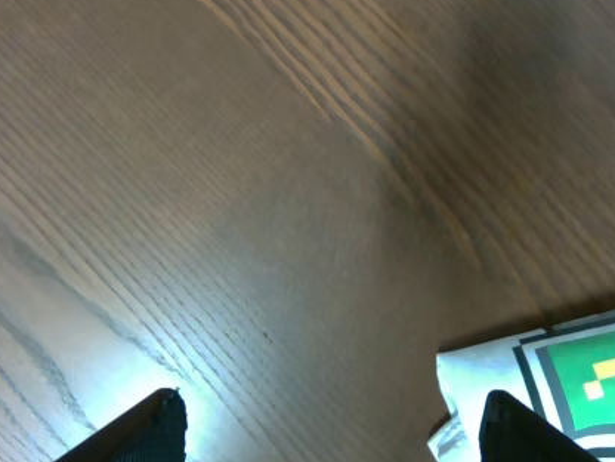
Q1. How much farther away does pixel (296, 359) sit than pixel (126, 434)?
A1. 9.3 inches

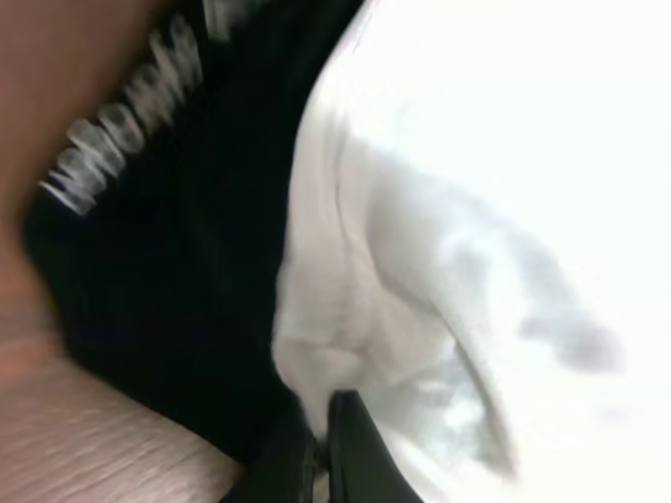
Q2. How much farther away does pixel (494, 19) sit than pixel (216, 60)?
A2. 1.1 inches

